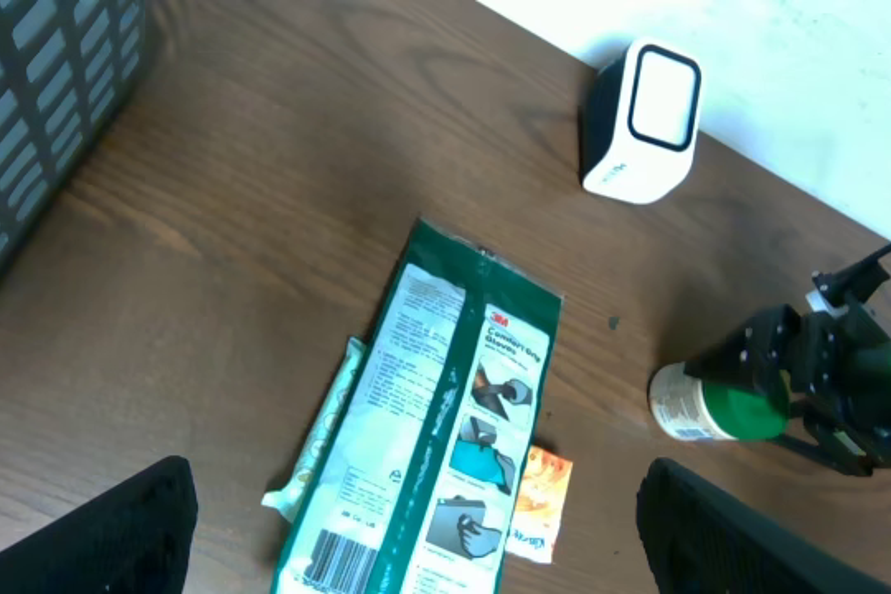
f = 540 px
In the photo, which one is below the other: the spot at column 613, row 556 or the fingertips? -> the spot at column 613, row 556
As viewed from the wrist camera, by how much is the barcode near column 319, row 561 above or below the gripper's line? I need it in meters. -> down by 0.197 metres
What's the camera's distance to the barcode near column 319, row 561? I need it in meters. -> ~0.304 metres
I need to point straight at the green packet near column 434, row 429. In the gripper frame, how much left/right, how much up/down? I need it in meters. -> right by 0.014 metres and down by 0.163 metres
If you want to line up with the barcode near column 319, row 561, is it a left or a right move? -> left
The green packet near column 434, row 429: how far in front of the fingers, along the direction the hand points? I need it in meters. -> ~0.211 metres
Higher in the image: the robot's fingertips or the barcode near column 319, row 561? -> the robot's fingertips
